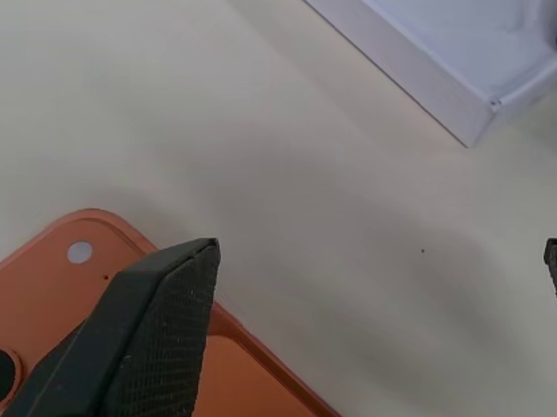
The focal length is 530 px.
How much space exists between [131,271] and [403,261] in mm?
92

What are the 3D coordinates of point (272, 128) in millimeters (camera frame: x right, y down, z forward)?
(-2, -26, 174)

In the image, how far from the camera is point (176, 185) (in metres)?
0.16

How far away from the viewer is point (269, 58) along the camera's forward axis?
18.8 cm

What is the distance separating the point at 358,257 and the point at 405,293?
0.02 meters

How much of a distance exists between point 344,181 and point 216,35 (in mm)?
74

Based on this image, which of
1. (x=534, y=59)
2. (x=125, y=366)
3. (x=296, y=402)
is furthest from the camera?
(x=534, y=59)

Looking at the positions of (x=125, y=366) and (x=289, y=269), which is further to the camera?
(x=289, y=269)

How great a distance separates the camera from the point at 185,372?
83 millimetres

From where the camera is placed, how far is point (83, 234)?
5.73 inches

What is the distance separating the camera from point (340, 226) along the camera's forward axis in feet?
0.51

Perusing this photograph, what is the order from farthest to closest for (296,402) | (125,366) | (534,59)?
1. (534,59)
2. (296,402)
3. (125,366)

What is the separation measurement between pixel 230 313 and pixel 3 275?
0.06 meters

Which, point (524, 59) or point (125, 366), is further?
point (524, 59)

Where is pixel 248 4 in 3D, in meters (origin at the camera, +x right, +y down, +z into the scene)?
(-0.011, -0.077, 0.200)

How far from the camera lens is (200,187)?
16.1cm

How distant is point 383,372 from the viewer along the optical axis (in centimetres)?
13.6

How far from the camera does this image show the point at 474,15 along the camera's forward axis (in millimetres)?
187

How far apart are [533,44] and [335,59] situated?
71 mm

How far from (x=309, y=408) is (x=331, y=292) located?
3.2cm

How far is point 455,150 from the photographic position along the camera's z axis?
170mm

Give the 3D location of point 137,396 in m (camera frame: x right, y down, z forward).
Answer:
(-0.017, 0.023, 0.065)

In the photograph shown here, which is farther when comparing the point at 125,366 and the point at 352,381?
the point at 352,381
